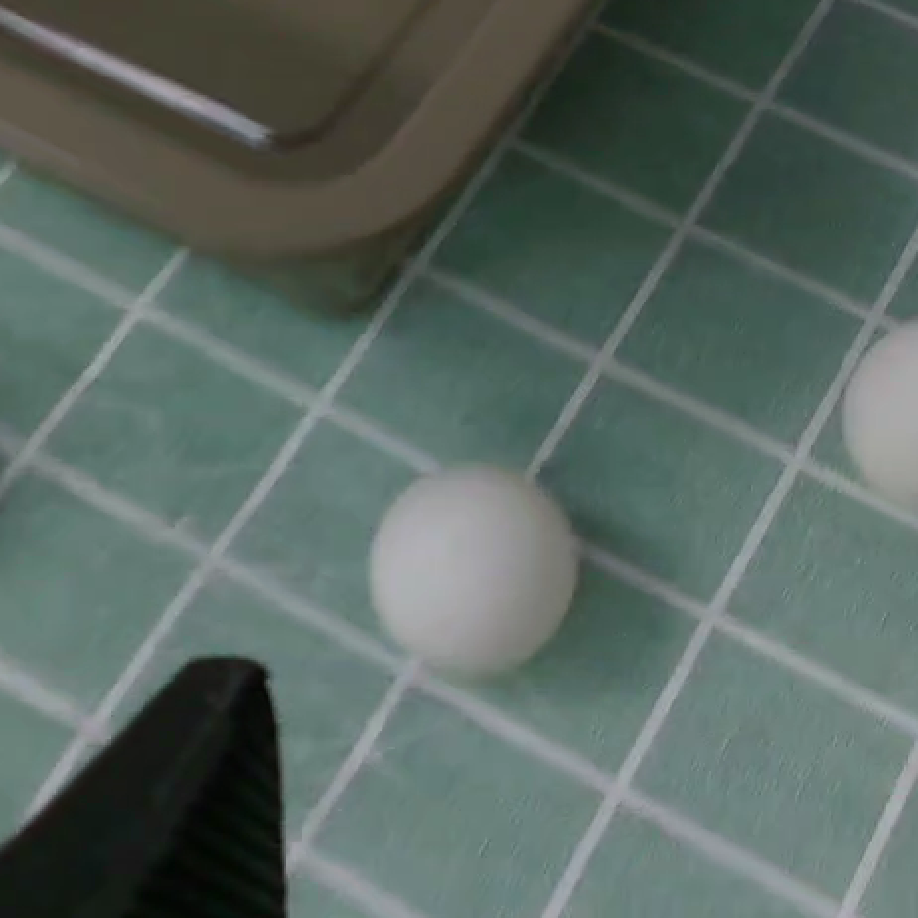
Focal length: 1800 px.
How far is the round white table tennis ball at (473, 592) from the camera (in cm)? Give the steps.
Actual size ≈ 3.9 cm
Endpoints: (473, 467), (473, 674)
Size in pixels = 674 - 467 = 207 px
Depth = focal length · actual size / size in pixels = 1800 · 3.9 / 207 = 33.9 cm
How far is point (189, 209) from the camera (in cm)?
30.7
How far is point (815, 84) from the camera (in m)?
0.43
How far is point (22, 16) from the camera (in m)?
0.44
